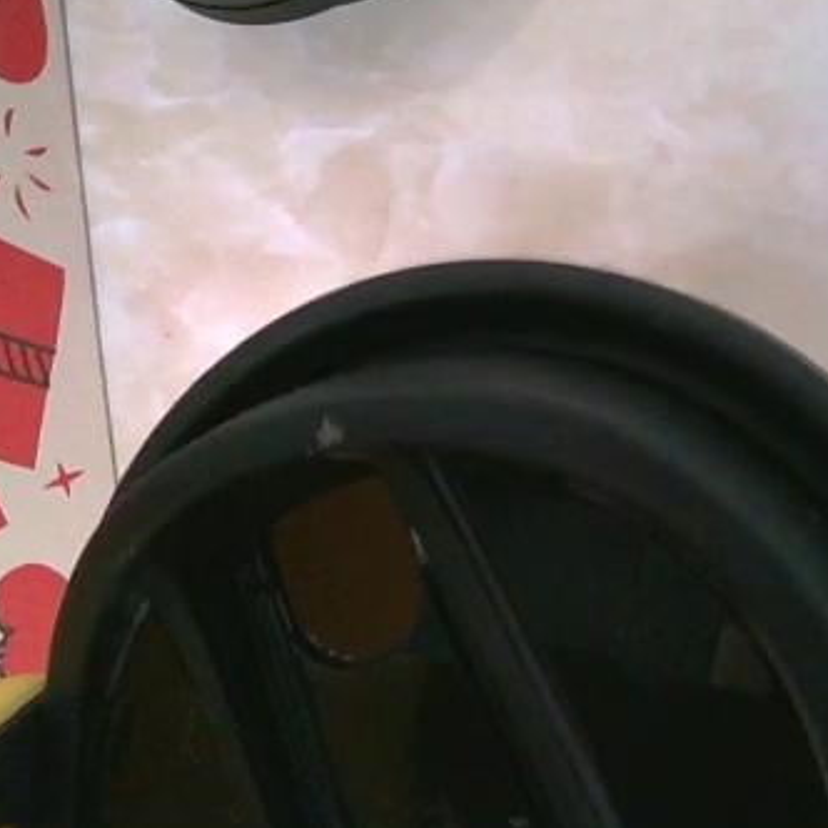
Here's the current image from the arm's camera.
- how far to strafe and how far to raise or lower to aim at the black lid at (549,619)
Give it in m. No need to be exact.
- 0.00 meters left, then 0.02 meters up
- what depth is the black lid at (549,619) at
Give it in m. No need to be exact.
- 0.08 meters
